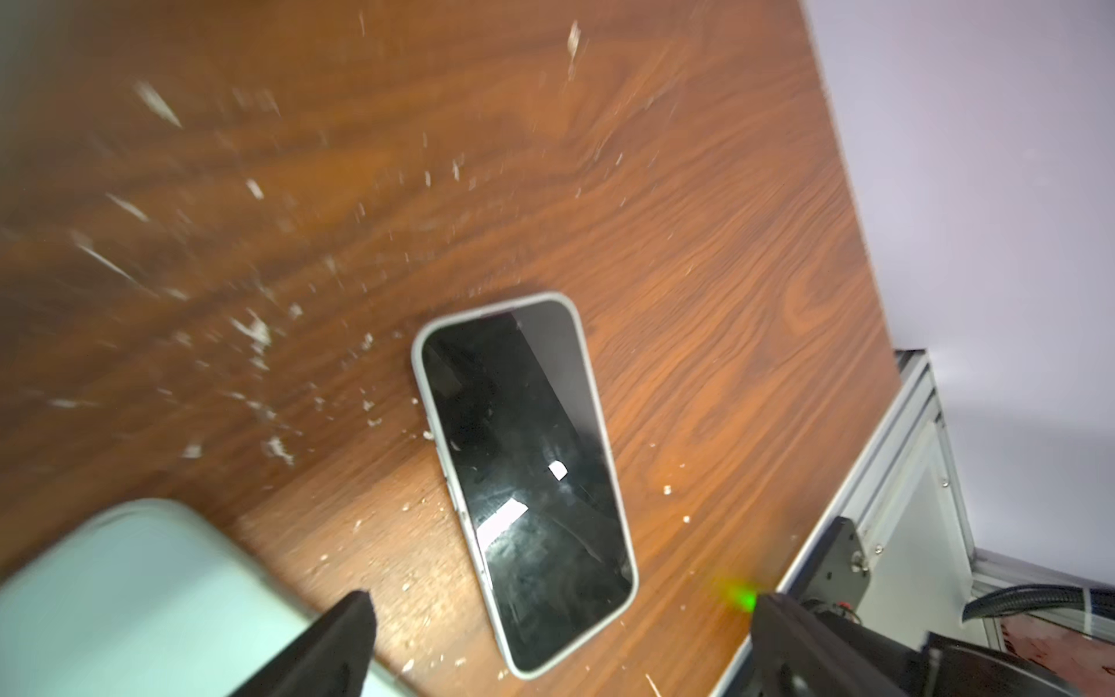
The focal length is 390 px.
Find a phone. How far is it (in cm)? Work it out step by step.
Position in the image: (525, 483)
Edges: (487, 305), (571, 653)
Span in pixels = √((571 − 487)² + (653 − 305)²) = 358 px
Actual span ≈ 16.1 cm
Depth = focal length × actual span / span in pixels = 390 × 16.1 / 358 = 17.5 cm
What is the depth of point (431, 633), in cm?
15.8
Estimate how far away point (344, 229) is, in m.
0.144
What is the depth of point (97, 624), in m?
0.105
